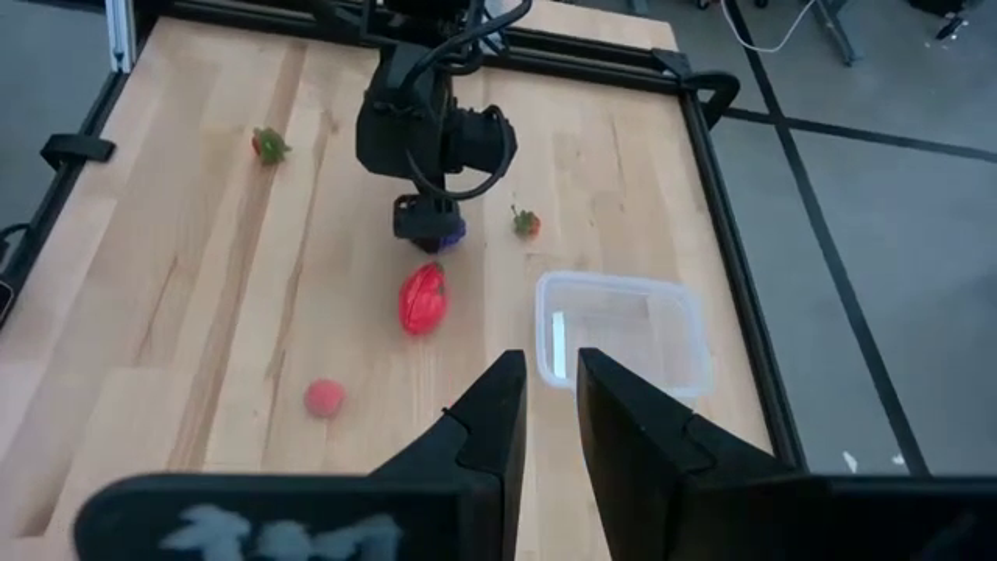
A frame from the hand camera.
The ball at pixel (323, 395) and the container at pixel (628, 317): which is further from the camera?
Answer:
container
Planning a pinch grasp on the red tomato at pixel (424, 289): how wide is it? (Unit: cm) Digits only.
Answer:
4.4
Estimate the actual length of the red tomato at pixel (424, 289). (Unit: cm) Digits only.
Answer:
6.3
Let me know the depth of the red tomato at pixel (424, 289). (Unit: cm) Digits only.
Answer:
47.8
